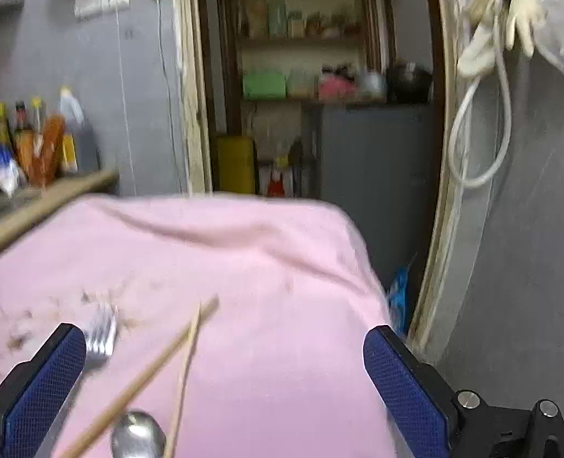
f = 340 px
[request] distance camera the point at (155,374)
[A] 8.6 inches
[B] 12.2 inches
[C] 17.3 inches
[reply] A
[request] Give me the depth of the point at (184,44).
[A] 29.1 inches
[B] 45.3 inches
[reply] A
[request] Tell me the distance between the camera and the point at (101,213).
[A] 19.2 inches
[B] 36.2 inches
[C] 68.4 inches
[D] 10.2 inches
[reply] A
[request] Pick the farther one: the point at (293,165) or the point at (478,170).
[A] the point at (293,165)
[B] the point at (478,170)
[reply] A
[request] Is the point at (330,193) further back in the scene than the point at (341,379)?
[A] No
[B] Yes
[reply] B
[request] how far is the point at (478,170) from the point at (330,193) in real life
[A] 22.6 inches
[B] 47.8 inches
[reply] A
